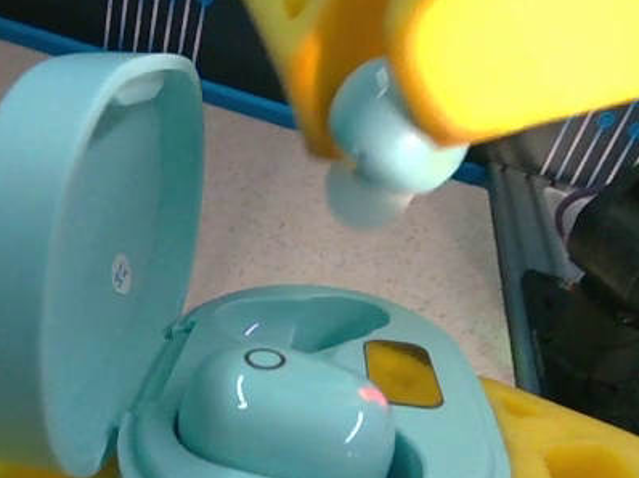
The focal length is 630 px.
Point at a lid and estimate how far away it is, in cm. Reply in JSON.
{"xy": [28, 316], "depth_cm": 5.4}
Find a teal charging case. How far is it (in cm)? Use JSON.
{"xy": [97, 315], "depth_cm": 8.2}
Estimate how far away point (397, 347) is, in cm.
8.7
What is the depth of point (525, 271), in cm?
53.3
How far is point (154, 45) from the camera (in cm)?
74.1
